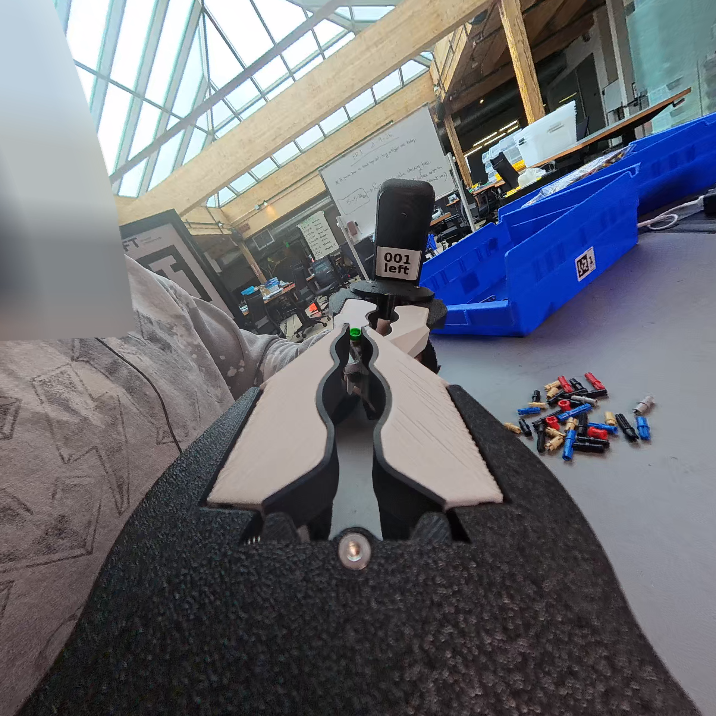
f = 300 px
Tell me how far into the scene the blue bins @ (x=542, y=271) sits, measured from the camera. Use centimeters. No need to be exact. 33 cm
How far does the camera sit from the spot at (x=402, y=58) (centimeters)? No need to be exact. 437 cm
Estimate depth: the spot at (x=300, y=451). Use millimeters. 74 mm
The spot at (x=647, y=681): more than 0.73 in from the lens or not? yes
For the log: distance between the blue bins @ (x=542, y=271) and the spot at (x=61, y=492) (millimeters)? 450 mm
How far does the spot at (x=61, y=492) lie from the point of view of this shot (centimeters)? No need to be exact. 18 cm
